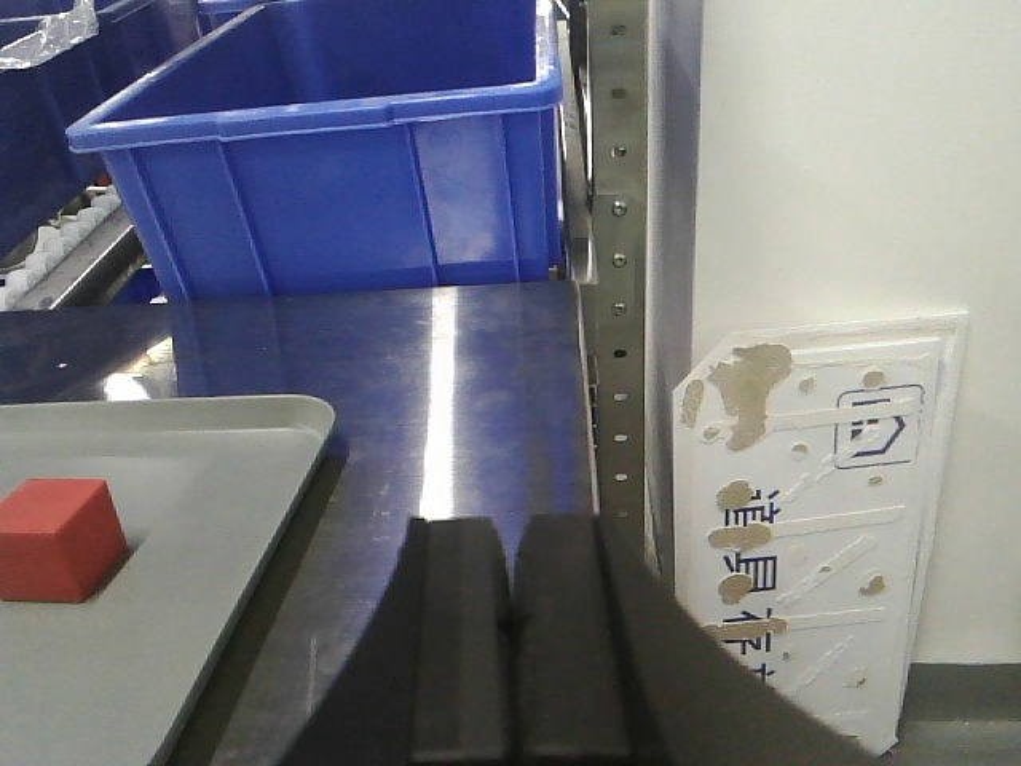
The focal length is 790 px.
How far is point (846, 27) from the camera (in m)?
0.68
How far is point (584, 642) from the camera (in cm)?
8.6
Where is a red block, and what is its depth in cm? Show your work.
Location: (55, 538)
Edges: (64, 477), (64, 602)
Span in the image = 602 - 477 = 125 px
Real span ~ 4.9 cm
Distance = focal length * real span / span in the image = 790 * 4.9 / 125 = 31.0 cm
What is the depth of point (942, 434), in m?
0.86
